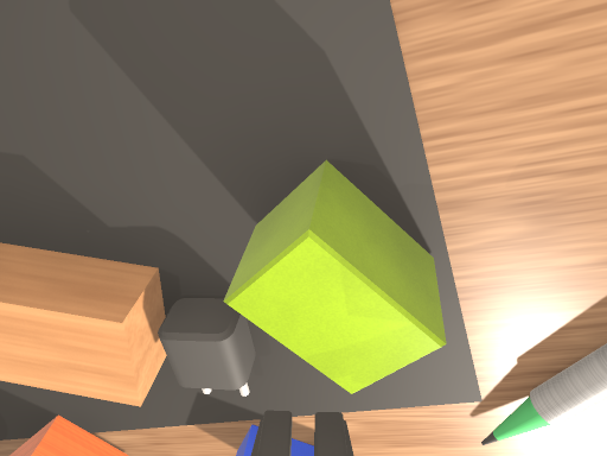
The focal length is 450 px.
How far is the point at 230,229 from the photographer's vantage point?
0.572ft

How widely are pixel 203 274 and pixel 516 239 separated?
0.406 ft

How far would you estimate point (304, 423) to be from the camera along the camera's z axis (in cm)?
24.3

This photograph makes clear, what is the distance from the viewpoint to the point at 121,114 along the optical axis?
0.15m

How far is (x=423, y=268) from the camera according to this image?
15.3 cm

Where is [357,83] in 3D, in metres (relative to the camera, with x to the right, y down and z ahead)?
(0.016, -0.044, 0.136)

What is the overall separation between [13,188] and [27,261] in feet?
0.10

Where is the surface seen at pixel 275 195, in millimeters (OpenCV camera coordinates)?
(-10, -12, 163)

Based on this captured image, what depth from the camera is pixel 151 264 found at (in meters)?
0.19

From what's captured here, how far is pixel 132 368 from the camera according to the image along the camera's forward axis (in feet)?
0.59

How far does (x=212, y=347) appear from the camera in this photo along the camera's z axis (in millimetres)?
177

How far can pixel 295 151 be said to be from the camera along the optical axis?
15.2 centimetres

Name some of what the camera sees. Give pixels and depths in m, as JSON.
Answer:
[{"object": "plug", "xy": [208, 344], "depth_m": 0.177}, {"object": "marker", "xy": [558, 398], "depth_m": 0.183}, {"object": "block", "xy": [80, 324], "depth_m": 0.170}]

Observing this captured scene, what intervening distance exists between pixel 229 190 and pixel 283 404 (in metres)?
0.13

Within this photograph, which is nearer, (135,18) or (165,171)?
(135,18)

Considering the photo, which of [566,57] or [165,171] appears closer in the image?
[566,57]

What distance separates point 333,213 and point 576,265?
0.10 metres
